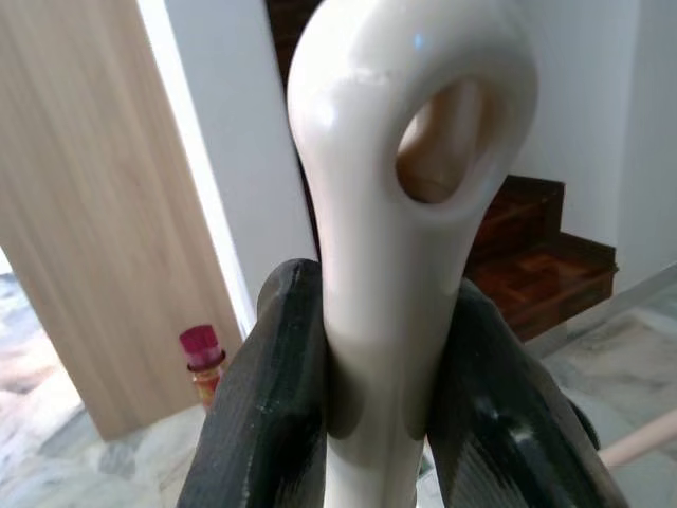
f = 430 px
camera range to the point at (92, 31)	89 centimeters.
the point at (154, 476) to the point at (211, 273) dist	51 centimeters.
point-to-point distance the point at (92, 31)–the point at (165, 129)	23 centimeters.
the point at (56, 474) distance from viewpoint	109 centimeters.
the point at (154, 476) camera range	103 centimeters.
